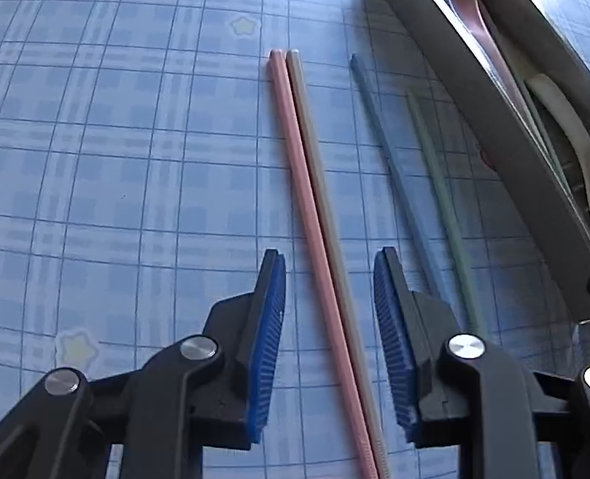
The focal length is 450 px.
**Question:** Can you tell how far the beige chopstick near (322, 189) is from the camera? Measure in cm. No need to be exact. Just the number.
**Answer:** 21

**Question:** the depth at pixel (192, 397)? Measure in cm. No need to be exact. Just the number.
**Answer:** 8

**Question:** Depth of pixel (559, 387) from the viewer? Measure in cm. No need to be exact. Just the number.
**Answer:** 7

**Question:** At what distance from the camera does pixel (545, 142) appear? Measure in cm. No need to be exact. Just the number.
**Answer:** 25

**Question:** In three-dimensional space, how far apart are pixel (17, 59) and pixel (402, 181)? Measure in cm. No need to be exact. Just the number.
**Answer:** 22

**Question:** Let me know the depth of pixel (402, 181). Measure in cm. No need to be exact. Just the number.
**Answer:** 22

